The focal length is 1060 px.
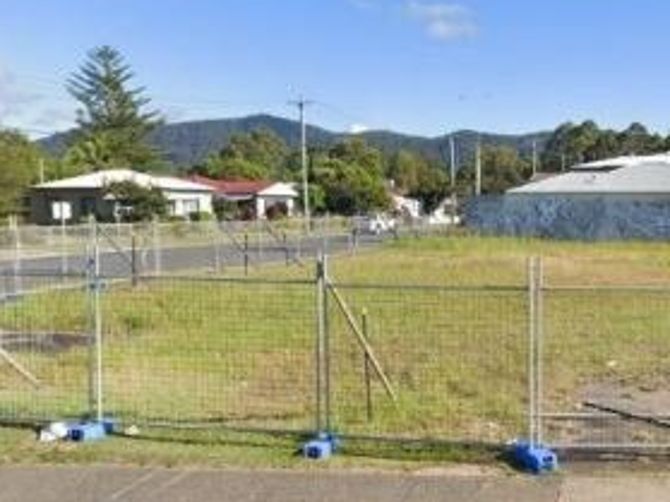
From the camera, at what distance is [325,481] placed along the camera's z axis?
800cm

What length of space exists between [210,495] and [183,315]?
34.0ft

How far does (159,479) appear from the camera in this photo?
8.12m

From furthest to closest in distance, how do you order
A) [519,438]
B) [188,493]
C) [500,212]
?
[500,212], [519,438], [188,493]

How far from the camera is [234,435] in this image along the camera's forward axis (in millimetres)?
9454

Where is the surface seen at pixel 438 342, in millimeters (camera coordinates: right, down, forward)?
(1508, 1347, 15725)

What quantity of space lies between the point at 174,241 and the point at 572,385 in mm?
38184

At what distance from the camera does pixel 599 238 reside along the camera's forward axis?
55.9 metres

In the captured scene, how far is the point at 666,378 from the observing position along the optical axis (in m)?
13.4

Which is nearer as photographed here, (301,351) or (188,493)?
(188,493)

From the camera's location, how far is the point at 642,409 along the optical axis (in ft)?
37.0

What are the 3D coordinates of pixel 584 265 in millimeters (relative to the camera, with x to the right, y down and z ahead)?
(7687, 461, 33376)

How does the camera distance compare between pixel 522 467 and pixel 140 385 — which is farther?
pixel 140 385

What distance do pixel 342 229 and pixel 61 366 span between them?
4989 cm

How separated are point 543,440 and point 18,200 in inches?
2053

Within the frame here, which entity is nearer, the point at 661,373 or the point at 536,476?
the point at 536,476

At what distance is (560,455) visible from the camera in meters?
8.73

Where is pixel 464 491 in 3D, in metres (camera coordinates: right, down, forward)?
(0.94, 1.74, 7.73)

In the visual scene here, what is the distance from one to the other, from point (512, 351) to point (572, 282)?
1207cm

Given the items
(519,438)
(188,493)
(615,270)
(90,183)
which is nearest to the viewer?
(188,493)

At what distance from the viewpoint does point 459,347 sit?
15.7 m

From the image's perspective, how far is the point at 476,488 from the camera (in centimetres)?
780

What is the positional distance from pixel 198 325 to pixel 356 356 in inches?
140
